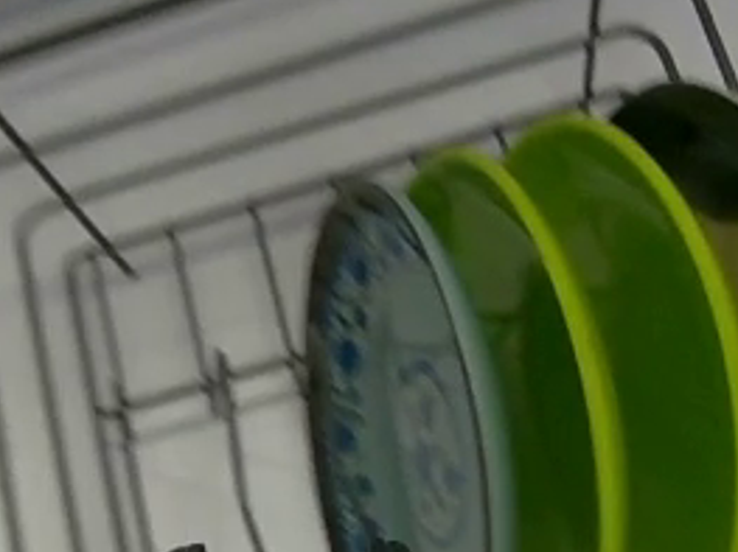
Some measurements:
What distance separates the blue-patterned plate at <391, 432> from the camera?
Estimated at 32.5 centimetres.
I'm trying to tell which is farther from the camera, the surface at <335, 472> or the surface at <119, 225>.
Looks like the surface at <119, 225>.
Camera distance of the surface at <340, 96>?
Approximately 44.0 centimetres.
Could you estimate how far the surface at <164, 351> is from the camera?
The camera is 40.5 centimetres from the surface at <164, 351>.
distance camera the surface at <141, 486>
38.5 centimetres or so.
How much distance separates the camera from the surface at <338, 85>?
I'd say 44.2 centimetres.
